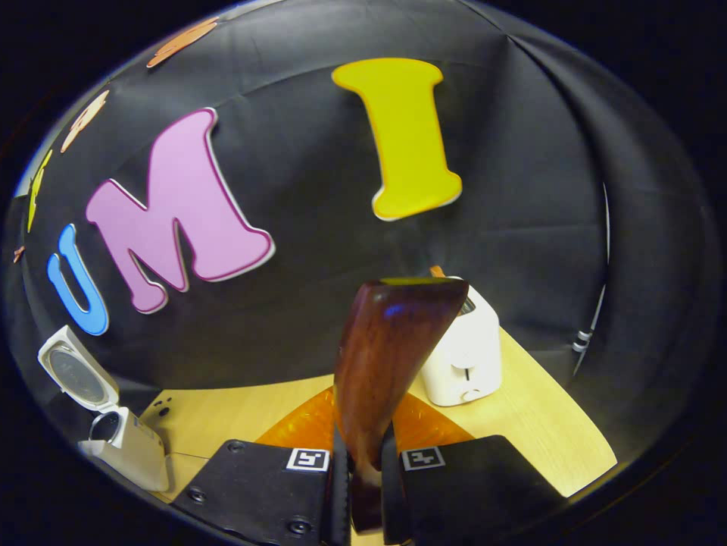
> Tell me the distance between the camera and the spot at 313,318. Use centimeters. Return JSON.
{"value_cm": 43.8}
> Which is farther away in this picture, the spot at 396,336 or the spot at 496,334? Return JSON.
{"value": "spot at 496,334"}
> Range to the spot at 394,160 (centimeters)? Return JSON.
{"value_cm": 32.6}
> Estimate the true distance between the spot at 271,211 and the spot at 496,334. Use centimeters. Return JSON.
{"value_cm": 36.7}
